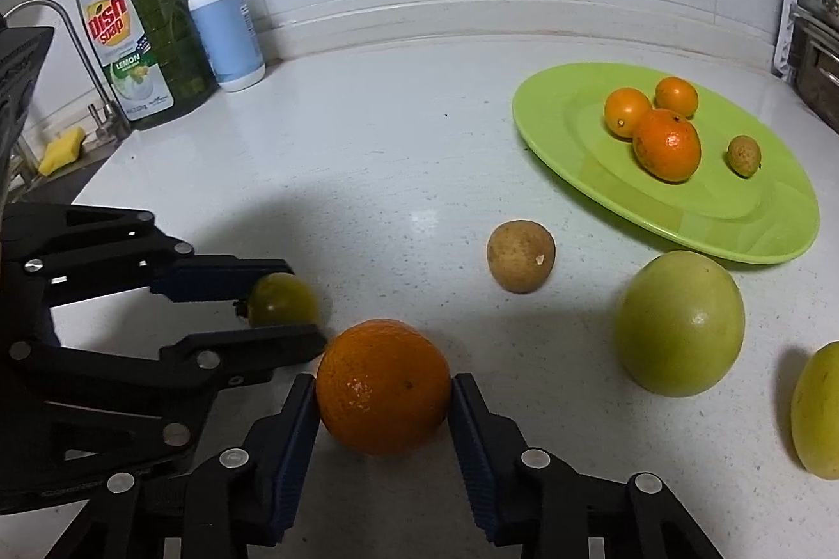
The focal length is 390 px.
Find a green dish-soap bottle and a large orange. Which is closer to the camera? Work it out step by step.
Green dish-soap bottle: at (130, 0), depth ≈ 26.0 cm
Large orange: at (383, 378), depth ≈ 10.2 cm
Compare the depths: 10.2 < 26.0
Closer to the camera: large orange
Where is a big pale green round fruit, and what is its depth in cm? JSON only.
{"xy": [682, 309], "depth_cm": 9.2}
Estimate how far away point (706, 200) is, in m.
0.16
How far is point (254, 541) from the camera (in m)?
0.06
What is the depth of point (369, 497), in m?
0.11
